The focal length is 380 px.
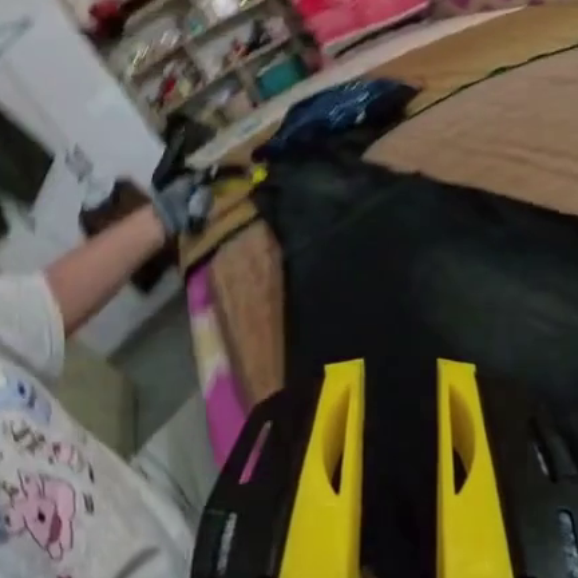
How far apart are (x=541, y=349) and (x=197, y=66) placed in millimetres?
3287

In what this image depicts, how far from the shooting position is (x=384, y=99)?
31.72 inches

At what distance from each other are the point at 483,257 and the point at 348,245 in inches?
7.42

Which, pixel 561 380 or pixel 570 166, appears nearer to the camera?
pixel 561 380

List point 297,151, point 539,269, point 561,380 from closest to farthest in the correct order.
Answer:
point 561,380
point 539,269
point 297,151

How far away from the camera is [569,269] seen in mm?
277

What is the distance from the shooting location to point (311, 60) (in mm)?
2735

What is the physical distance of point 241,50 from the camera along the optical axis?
2.810 metres

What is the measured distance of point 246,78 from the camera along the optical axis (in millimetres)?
2883

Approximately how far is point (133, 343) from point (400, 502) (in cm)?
319.4

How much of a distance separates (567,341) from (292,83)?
3135 millimetres

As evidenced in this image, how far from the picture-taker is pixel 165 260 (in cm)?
278.3

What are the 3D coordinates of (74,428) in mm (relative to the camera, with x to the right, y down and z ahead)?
(-301, 168, 468)

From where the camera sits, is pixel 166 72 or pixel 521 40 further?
pixel 166 72

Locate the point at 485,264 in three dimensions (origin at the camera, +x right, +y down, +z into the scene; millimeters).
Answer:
(188, -30, 340)

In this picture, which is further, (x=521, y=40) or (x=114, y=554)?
(x=521, y=40)

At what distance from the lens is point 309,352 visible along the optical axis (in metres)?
0.393

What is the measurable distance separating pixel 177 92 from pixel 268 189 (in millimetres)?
2557

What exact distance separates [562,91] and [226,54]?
2868mm

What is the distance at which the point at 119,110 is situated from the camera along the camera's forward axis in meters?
2.381

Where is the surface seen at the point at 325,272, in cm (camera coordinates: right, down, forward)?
(4.5, -2.1, 47.9)

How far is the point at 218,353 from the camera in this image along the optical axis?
54.9 centimetres

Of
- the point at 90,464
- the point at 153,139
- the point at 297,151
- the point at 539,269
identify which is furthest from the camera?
the point at 153,139
